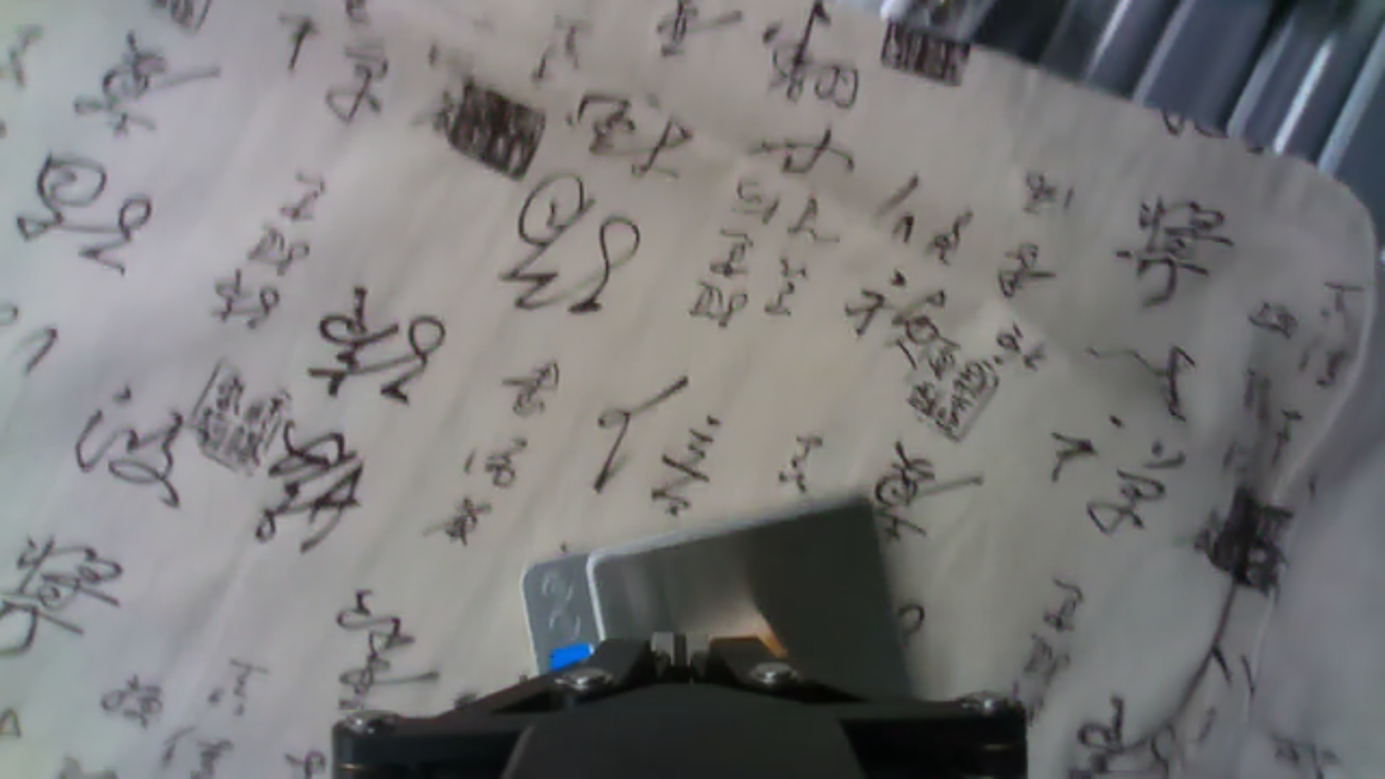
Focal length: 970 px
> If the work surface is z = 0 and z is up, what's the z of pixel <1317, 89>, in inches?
Its height is 0 inches.
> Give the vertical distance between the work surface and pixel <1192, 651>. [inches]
Its height is 0 inches.
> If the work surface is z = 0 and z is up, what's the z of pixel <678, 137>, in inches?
It's 1 inch up.
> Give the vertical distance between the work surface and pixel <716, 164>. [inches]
It's 1 inch up.
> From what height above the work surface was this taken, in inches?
It's 14 inches up.
